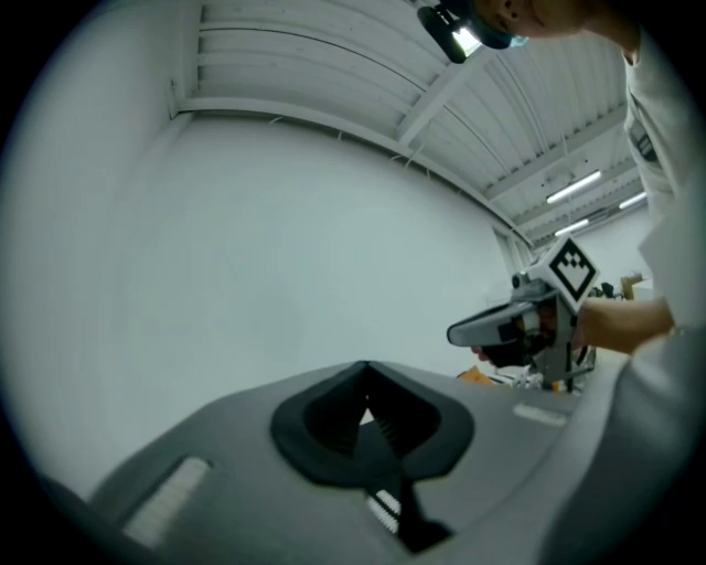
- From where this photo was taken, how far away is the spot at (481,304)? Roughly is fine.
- I'd estimate 155 centimetres.
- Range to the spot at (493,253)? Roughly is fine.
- That's 208 centimetres.
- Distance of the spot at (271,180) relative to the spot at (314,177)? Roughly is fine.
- I'd say 30 centimetres.
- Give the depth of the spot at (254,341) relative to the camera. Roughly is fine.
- 66 centimetres or so.
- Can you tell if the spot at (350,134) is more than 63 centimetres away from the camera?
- yes
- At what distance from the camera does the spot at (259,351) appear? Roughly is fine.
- It's 65 centimetres away.
